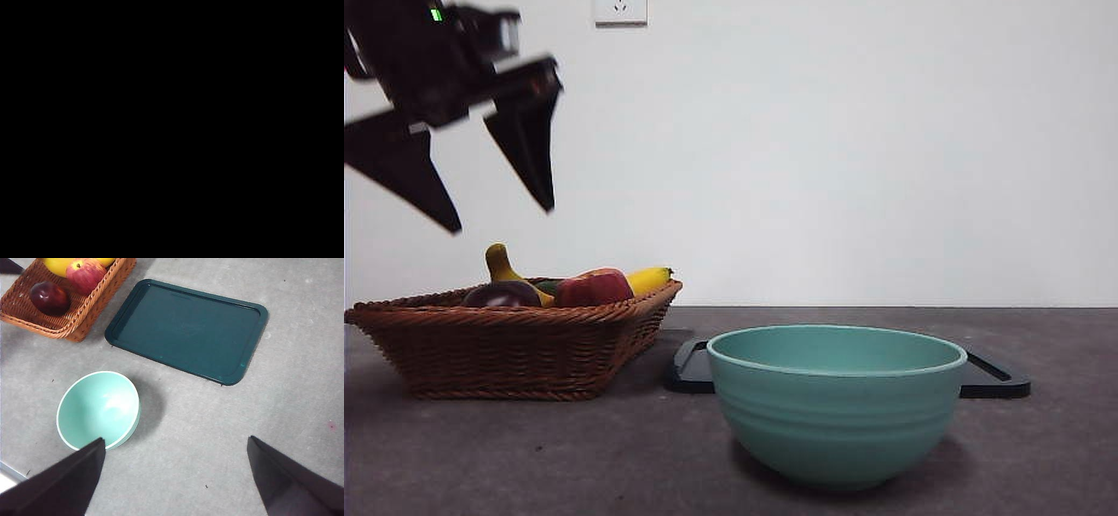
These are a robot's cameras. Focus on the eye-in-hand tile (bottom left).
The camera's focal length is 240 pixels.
If I wanted my jaws lined up with the teal bowl located at (99, 409), how far would I slide sideways?
About 12.6 cm to the left.
TCP to the dark green tray located at (188, 328), side/vertical/depth components?
Should be 2.2 cm to the right, 1.1 cm up and 34.0 cm forward.
What distance along the pointing axis separates the jaws from the teal bowl located at (99, 409)?
About 25.5 cm along the axis.
